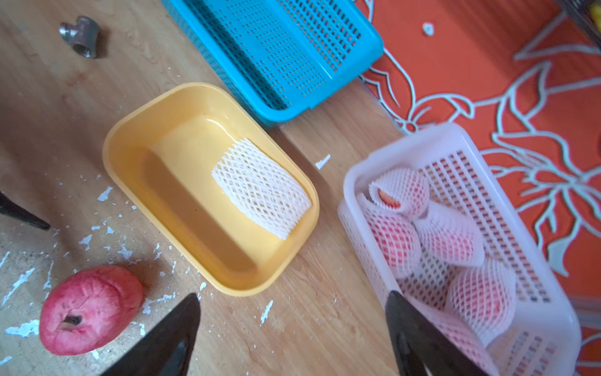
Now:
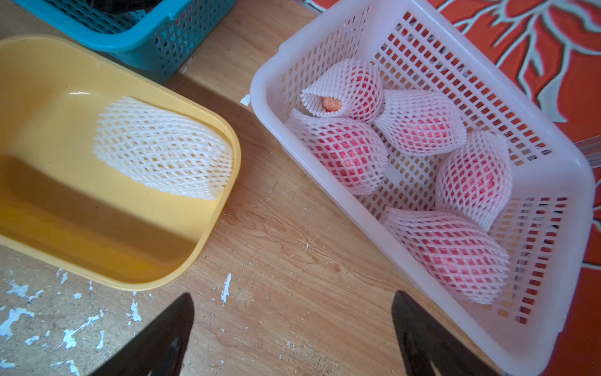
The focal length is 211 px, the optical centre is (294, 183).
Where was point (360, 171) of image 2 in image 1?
[399, 261]
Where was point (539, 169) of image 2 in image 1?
[538, 311]
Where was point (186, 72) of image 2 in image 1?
[283, 128]
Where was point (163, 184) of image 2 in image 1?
[252, 214]
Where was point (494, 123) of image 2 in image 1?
[508, 259]
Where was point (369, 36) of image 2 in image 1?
[425, 153]
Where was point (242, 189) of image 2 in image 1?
hidden
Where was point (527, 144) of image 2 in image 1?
[531, 286]
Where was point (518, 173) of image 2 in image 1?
[520, 307]
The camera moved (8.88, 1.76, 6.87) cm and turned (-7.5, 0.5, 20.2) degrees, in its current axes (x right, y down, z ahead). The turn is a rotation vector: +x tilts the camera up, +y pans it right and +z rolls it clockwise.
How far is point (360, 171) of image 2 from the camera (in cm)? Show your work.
Same point in image 1: (399, 261)
Lens distortion: small
With the camera's turn undone = (399, 261) rotated by (7.5, -0.5, -20.2) degrees = (409, 192)
Parallax in x = 409 - 360 = 49 px
Pixels from centre = 409 - 294 = 115 px
Depth = (focal length · move right - pixels from centre · move ahead) / parallax = (211 · 8.88 - 115 · 6.87) / 49 = (1873.68 - 790.05) / 49 = 1083.63 / 49 = 22.1 cm
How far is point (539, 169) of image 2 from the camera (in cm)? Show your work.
Same point in image 1: (538, 311)
Lens distortion: small, but non-square pixels can throw off triangulation
Depth ≈ 27.6 cm
